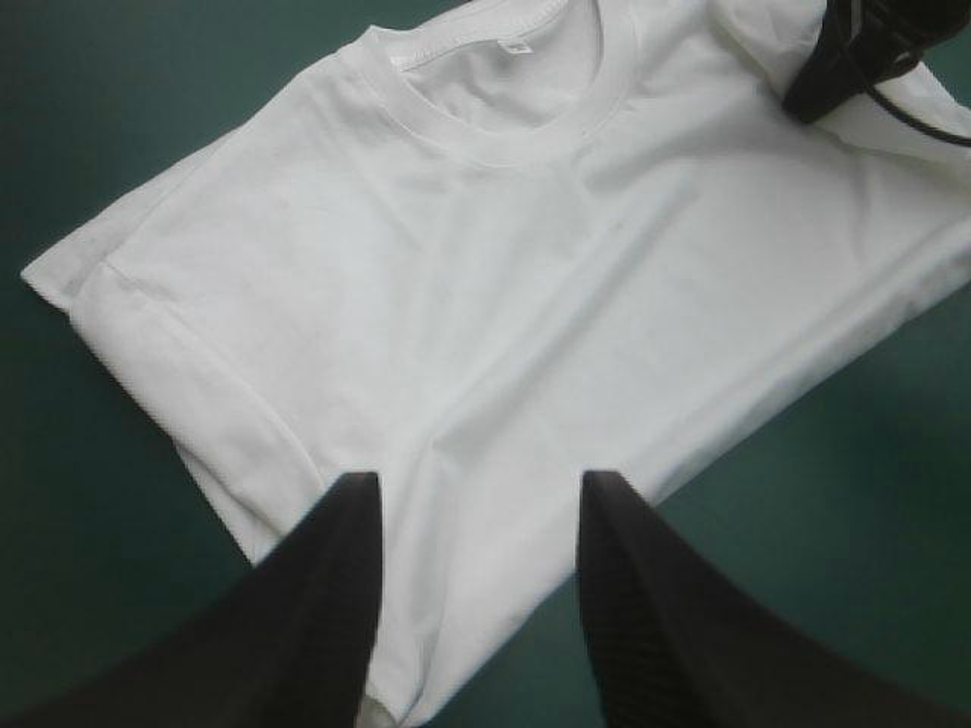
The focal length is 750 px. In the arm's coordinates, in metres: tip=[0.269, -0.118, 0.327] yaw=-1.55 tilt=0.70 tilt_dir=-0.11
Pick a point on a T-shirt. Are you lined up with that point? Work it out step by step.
T-shirt: at (524, 243)
Where the gripper would land if lowered straight down: (435, 566)
Gap right in the image ≈ 0.052 m
Gap up in the image ≈ 0.170 m
Image right, in the arm's axes = (cos(yaw), sin(yaw)) = (cos(-1.55), sin(-1.55)) = (0.021, -1.000)
Image up, in the arm's axes = (-sin(yaw), cos(yaw)) = (1.000, 0.021)
Move = gap right × image right + gap up × image up = 0.052 × (0.021, -1.000) + 0.170 × (1.000, 0.021) = (0.171, -0.048) m
Goal = tip + move = (0.269, -0.118) + (0.171, -0.048) = (0.440, -0.166) m
Length of the move = √(0.171² + (-0.048)²) = 0.178 m
Lined up (within 0.02 m)? 0.178 ≥ 0.02, so no
